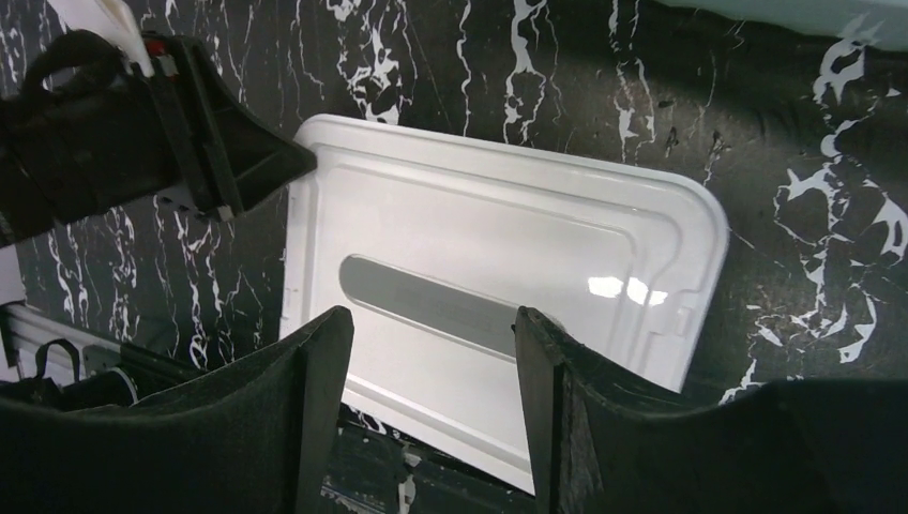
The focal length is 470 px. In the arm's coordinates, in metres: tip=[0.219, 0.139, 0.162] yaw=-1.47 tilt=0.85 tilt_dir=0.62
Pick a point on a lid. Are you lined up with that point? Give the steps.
Lid: at (452, 229)
Going straight down, the gripper lands at: (558, 255)
Offset right in the picture ≈ -0.071 m
Offset up in the picture ≈ 0.013 m
Picture right, in the arm's axes = (cos(yaw), sin(yaw)) = (cos(-1.47), sin(-1.47)) = (0.101, -0.995)
Picture up, in the arm's axes = (-sin(yaw), cos(yaw)) = (0.995, 0.101)
Move = offset right × picture right + offset up × picture up = -0.071 × (0.101, -0.995) + 0.013 × (0.995, 0.101) = (0.006, 0.072) m
New position = tip + move = (0.219, 0.139) + (0.006, 0.072) = (0.225, 0.211) m
Length of the move = √(0.006² + 0.072²) = 0.072 m
Lined up (within 0.02 m)? 0.072 ≥ 0.02, so no
